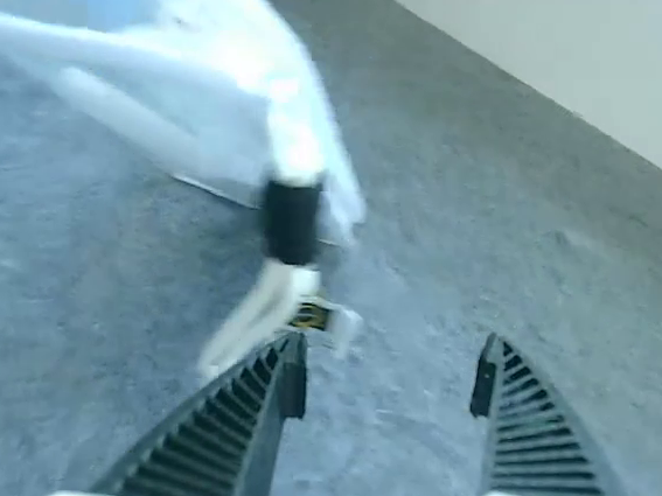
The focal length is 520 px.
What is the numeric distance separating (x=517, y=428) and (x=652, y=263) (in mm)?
304

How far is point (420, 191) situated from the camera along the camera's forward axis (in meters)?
0.34

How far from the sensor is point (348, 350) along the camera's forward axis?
0.880 ft

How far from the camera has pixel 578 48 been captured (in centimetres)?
39.0

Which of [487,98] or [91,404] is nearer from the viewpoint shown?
[91,404]

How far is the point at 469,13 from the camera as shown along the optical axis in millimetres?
435

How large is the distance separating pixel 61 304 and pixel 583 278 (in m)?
0.29

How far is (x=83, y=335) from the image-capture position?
0.25 metres

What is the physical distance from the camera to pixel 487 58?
444mm

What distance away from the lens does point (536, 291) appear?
311 millimetres

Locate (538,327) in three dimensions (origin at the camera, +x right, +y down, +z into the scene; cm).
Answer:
(11.8, 4.5, 29.6)

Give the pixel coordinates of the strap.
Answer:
(263, 306)

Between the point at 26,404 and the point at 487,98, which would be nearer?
the point at 26,404

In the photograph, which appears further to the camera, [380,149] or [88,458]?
[380,149]

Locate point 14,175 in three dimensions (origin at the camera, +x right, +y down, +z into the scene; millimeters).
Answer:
(-179, -41, 304)

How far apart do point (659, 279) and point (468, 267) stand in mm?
129

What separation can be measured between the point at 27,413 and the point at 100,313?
0.176 feet

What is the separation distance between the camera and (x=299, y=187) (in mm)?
130
